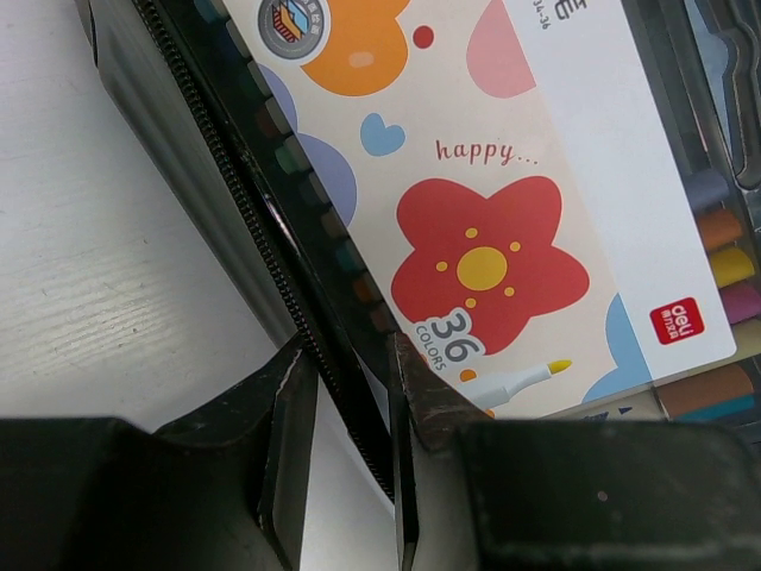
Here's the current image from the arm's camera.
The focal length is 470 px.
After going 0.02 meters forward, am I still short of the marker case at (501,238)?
yes
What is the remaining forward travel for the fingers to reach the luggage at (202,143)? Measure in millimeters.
39 millimeters or so.
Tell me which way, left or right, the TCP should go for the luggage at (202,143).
I'd say left.
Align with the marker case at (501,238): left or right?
Right, as far as I can tell.
